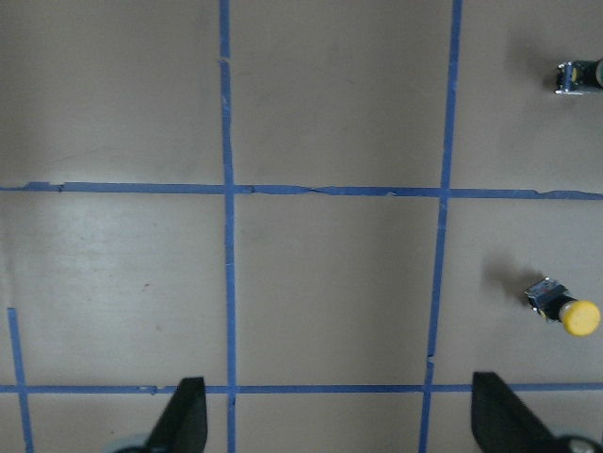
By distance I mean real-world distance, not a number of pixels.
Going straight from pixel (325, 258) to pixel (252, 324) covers one hundred fifteen millimetres.
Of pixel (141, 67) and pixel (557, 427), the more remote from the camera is pixel (557, 427).
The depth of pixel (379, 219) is four hundred ninety-four millimetres.
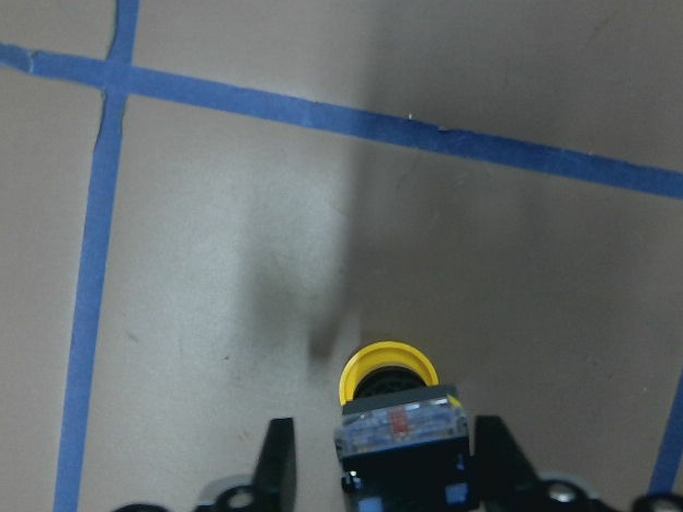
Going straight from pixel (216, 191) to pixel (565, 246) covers one hundred thirty-six millimetres.
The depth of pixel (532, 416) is two hundred six millimetres.
